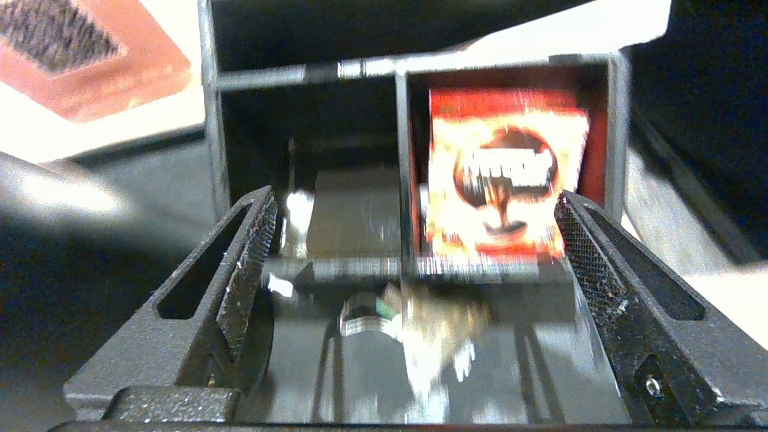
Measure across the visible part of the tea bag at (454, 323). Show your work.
Real size: about 4.9 cm
Edges: (402, 343), (489, 310)
Size in the image = sqrt((489 - 402)^2 + (343 - 310)^2) = 93 px
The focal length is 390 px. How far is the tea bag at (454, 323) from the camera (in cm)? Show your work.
Depth = focal length * real size / size in the image = 390 * 4.9 / 93 = 20.5 cm
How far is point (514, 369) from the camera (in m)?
0.199
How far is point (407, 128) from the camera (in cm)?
15.1
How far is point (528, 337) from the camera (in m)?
0.202
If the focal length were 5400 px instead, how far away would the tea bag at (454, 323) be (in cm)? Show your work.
Depth = focal length * real size / size in the image = 5400 * 4.9 / 93 = 284.5 cm
